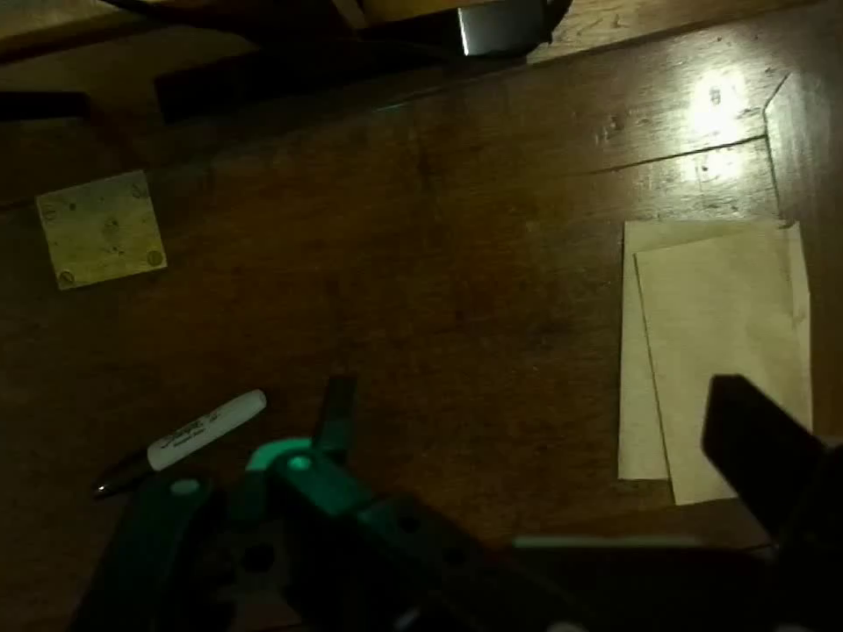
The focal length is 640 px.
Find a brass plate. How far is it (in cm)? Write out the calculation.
Pixel: (101, 229)
Endpoints: (47, 244), (156, 217)
Size in the image = √((156 - 47)² + (244 - 217)²) = 112 px
Actual size ≈ 7.7 cm
Depth = focal length × actual size / size in the image = 640 × 7.7 / 112 = 44.0 cm
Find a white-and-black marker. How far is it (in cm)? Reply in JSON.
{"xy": [206, 427], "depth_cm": 42.4}
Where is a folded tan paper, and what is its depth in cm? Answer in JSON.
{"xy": [695, 352], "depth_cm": 39.9}
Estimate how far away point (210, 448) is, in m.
0.440
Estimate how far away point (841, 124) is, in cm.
36.9
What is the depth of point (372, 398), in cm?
42.3
